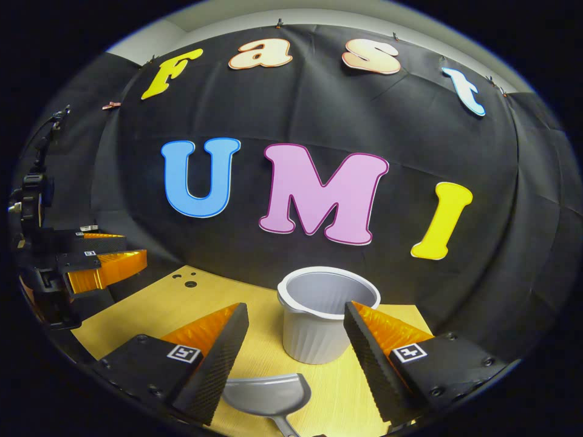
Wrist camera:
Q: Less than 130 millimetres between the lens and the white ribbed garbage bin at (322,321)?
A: no
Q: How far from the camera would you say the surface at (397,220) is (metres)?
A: 0.523 metres
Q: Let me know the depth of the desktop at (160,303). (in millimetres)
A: 505 millimetres
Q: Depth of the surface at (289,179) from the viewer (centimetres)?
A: 55.0 centimetres
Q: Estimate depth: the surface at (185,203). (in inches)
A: 25.5 inches
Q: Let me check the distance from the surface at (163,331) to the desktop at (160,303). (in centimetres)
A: 16.2 centimetres
